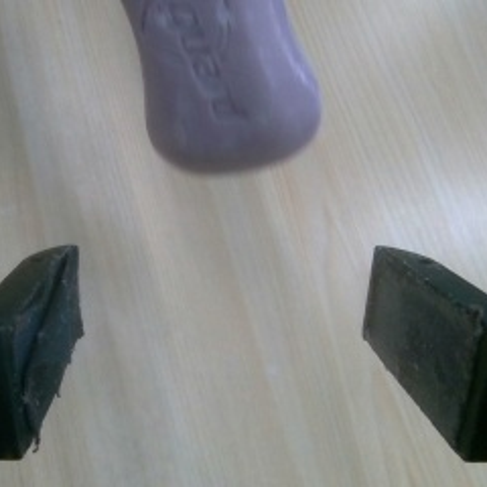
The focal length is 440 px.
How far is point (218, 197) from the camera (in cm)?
21.2
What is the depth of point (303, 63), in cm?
11.9
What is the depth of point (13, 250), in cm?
16.4
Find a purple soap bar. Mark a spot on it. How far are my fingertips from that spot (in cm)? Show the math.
Where the fingertips would meet: at (216, 268), depth ≈ 11.2 cm
Purple soap bar: at (232, 90), depth ≈ 11.4 cm
Ahead = object depth - fingertip depth = 11.4 - 11.2 = 0.2 cm
Right of the fingertips ≈ 0.4 cm
Down from the fingertips ≈ -4.6 cm
Total distance = √(ahead² + right² + down²) = √(0.2² + 0.4² + (-4.6)²) = 4.6 cm
